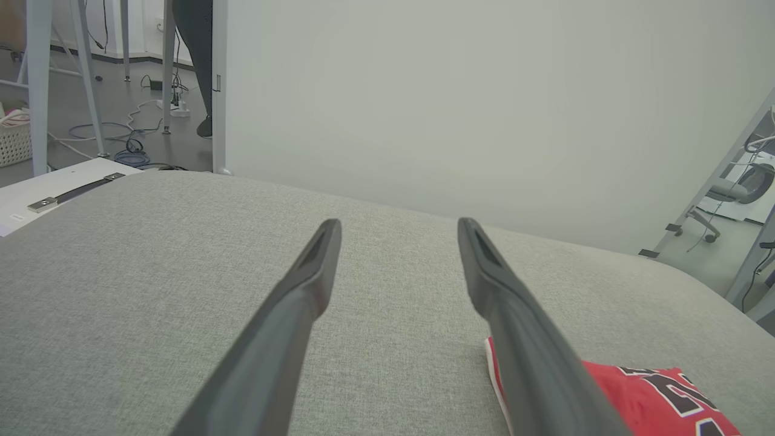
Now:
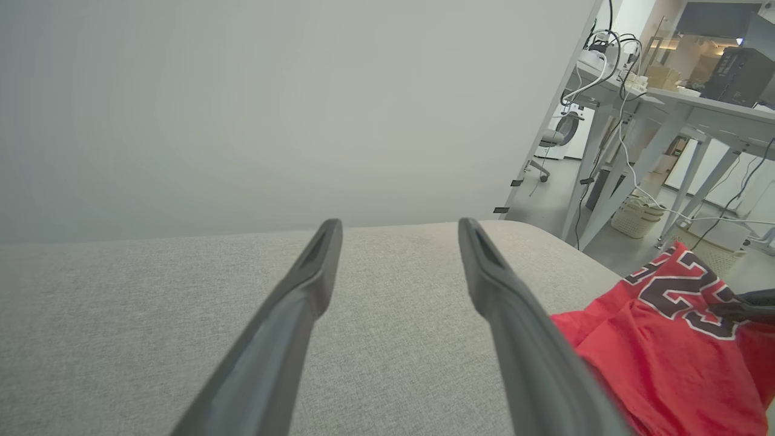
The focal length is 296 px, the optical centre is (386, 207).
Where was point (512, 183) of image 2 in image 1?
[668, 226]
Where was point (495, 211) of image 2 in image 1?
[641, 253]
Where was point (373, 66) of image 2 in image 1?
[541, 96]
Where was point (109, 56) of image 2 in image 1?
[352, 77]
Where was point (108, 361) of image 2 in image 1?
[364, 259]
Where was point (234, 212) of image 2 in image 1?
[399, 200]
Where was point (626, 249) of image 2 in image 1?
out of view
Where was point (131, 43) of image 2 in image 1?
[368, 69]
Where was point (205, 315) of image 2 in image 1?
[411, 252]
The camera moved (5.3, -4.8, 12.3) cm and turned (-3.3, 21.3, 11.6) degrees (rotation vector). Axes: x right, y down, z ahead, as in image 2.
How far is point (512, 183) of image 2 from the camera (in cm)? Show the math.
Same point in image 1: (668, 226)
Lens distortion: too large to triangulate
Depth: about 86.7 cm
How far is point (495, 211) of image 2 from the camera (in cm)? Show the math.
Same point in image 1: (641, 253)
Lens distortion: too large to triangulate
Depth: about 90.1 cm
